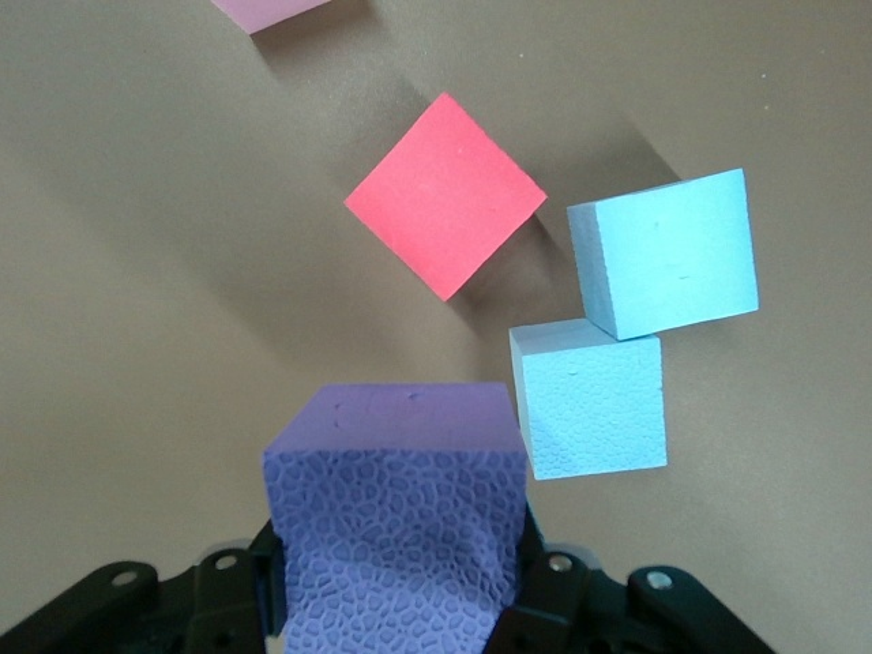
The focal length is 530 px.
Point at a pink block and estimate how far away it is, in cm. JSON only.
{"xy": [446, 196], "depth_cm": 21.9}
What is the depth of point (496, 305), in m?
0.286
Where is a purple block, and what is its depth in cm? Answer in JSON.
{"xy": [398, 480], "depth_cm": 12.2}
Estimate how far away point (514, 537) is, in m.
0.124
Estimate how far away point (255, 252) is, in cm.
28.6
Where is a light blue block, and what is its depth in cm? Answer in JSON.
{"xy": [664, 255], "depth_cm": 21.9}
